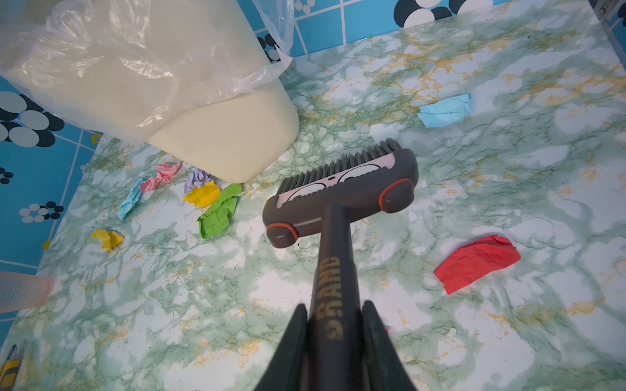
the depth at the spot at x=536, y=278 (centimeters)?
23.9 centimeters

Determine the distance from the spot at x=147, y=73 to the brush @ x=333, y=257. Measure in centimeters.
21.9 centimeters

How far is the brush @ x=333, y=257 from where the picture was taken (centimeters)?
10.7 centimeters

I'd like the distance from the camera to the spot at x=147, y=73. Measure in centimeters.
18.8 centimeters

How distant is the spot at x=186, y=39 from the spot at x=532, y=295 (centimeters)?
40.7 centimeters

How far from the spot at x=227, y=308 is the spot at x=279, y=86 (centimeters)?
32.6 centimeters

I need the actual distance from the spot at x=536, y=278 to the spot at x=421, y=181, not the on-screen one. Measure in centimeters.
15.8 centimeters

